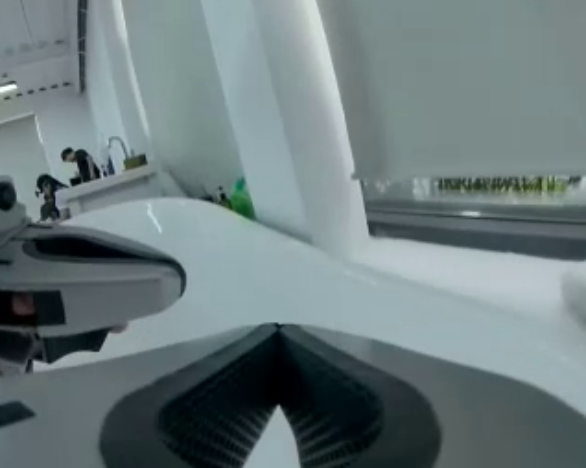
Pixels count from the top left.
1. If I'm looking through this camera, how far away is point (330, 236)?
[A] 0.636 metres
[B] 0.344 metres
[A] 0.636 metres
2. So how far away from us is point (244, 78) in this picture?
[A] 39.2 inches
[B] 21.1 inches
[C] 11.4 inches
[B] 21.1 inches
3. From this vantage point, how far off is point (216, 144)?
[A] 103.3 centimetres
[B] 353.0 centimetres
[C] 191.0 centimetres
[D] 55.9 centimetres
[A] 103.3 centimetres
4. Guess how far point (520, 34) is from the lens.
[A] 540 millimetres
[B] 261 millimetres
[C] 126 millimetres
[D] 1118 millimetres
[B] 261 millimetres
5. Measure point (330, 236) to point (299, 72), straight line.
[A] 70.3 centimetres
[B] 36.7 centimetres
[B] 36.7 centimetres
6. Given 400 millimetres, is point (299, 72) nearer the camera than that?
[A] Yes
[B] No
[B] No
